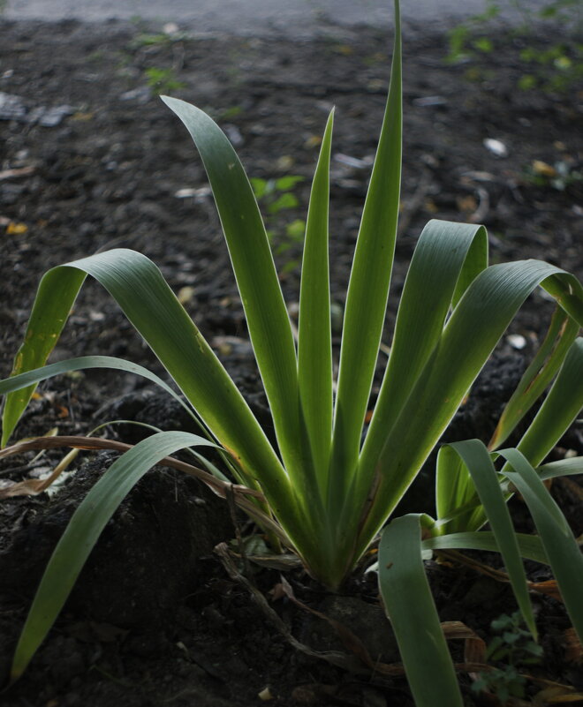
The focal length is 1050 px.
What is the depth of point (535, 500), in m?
0.587
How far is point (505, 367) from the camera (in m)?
0.888
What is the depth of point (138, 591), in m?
0.666
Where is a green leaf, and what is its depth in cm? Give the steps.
Location: (252, 279)
Edge pixels: (199, 109), (299, 477)
Apparent span = sqrt((299 - 199)**2 + (477 - 109)**2) = 381 px
True span ~ 24.2 cm
Depth = focal length * true span / apparent span = 1050 * 24.2 / 381 = 66.7 cm
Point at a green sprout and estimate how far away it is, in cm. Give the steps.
Location: (277, 206)
Edge pixels: (273, 179), (291, 269)
Apparent span = sqrt((291 - 273)**2 + (269 - 179)**2) = 92 px
True span ~ 10.1 cm
Depth = focal length * true span / apparent span = 1050 * 10.1 / 92 = 115.3 cm
